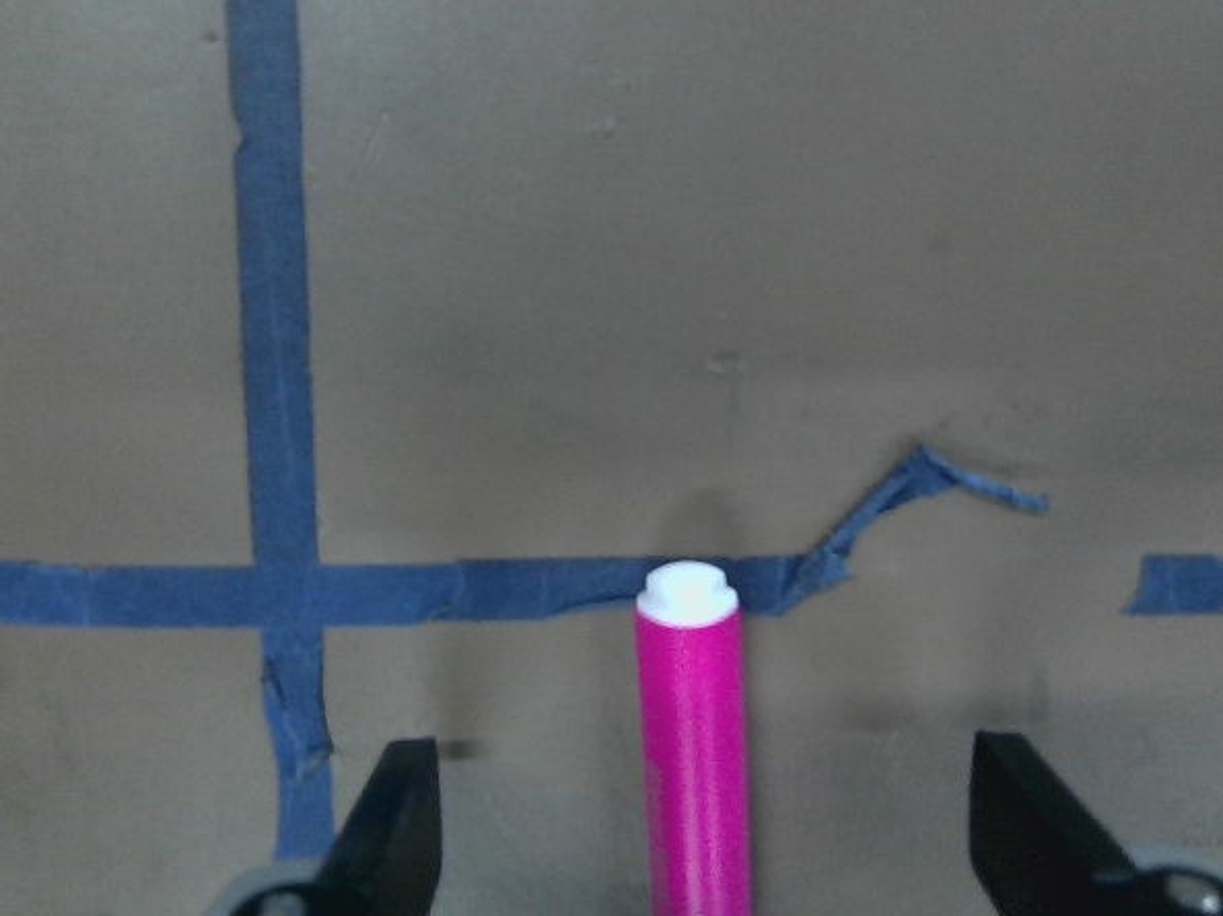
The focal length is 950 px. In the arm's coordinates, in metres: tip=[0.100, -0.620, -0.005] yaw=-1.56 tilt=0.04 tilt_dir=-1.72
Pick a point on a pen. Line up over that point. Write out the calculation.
Pen: at (690, 754)
Spot straight below the gripper: (702, 773)
Error right in the picture ≈ -0.004 m
Error up in the picture ≈ 0.010 m
Picture right, in the arm's axes = (cos(yaw), sin(yaw)) = (cos(-1.56), sin(-1.56)) = (0.011, -1.000)
Picture up, in the arm's axes = (-sin(yaw), cos(yaw)) = (1.000, 0.011)
Move = error right × picture right + error up × picture up = -0.004 × (0.011, -1.000) + 0.010 × (1.000, 0.011) = (0.010, 0.004) m
Target = tip + move = (0.100, -0.620) + (0.010, 0.004) = (0.110, -0.616) m
Distance to move = √(0.010² + 0.004²) = 0.011 m
Lined up before the move (within 0.02 m)? 0.011 < 0.02, so yes
